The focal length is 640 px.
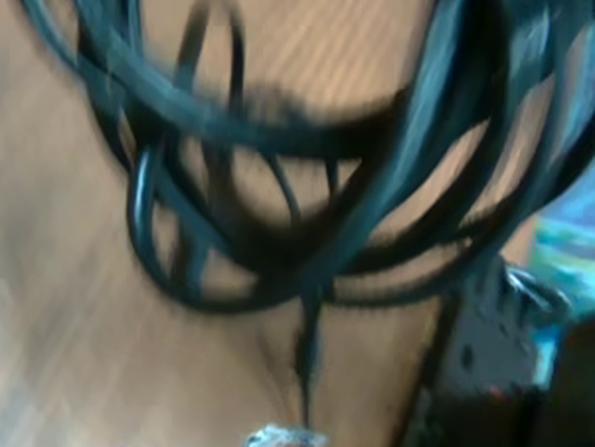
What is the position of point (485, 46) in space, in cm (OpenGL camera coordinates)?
(2.4, 2.3, -8.8)

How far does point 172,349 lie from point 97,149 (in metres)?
0.116

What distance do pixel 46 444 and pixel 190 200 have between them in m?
0.215

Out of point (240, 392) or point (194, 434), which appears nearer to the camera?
point (194, 434)

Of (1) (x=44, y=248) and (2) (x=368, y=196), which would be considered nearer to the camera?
(2) (x=368, y=196)

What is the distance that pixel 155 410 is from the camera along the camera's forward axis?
0.309 metres

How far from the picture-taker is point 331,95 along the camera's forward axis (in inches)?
18.00

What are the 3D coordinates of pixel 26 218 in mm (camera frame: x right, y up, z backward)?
(-135, 3, -306)

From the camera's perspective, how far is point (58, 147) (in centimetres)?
32.9

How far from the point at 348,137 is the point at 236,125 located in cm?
1.7

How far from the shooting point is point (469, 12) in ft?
0.285

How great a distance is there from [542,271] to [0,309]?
37.84 inches

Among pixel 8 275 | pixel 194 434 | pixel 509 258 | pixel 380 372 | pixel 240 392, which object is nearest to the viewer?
pixel 8 275

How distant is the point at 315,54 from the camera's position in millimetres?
464

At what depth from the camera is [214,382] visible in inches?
13.07

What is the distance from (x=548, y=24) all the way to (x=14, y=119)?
297mm

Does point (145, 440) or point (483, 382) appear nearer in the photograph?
point (145, 440)

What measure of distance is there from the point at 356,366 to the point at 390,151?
0.313 meters

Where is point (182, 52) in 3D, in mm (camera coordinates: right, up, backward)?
(-72, 106, -399)

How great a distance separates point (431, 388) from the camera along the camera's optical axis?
1.269 feet

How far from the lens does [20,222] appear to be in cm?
30.3

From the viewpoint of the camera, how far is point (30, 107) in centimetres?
32.8

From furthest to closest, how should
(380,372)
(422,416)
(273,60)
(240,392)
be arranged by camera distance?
1. (273,60)
2. (380,372)
3. (422,416)
4. (240,392)
